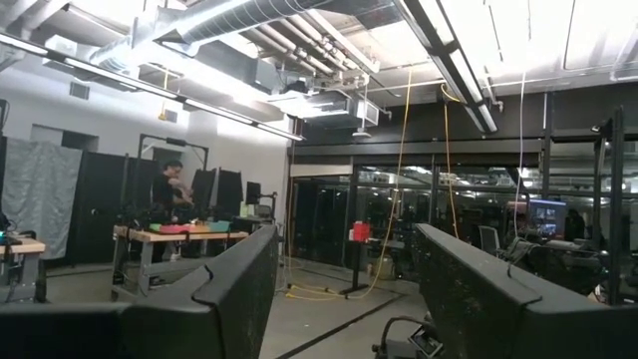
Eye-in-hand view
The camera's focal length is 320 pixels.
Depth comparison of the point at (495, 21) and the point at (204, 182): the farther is the point at (204, 182).
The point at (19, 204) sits 3.92 m from the camera.
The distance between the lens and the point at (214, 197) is 4.27 m.
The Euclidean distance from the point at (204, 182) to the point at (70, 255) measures 2.08 m.
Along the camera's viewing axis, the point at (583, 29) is 2.88 m out.
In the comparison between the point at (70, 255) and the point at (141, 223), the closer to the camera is the point at (141, 223).
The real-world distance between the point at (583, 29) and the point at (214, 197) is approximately 4.33 m.
